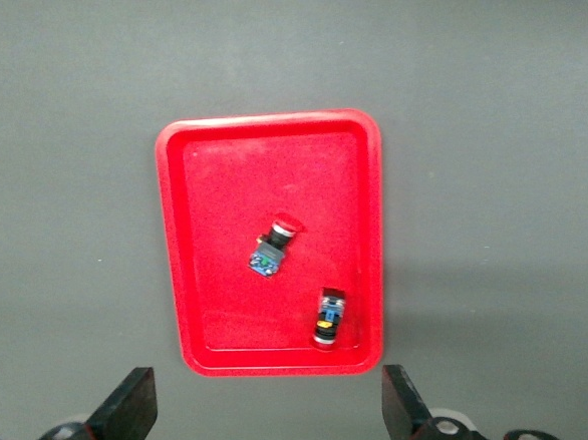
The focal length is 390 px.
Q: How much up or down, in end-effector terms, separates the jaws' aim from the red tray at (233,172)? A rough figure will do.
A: up 12 centimetres
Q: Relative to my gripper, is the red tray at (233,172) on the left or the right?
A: left
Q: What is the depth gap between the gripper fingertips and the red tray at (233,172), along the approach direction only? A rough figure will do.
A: about 34 centimetres
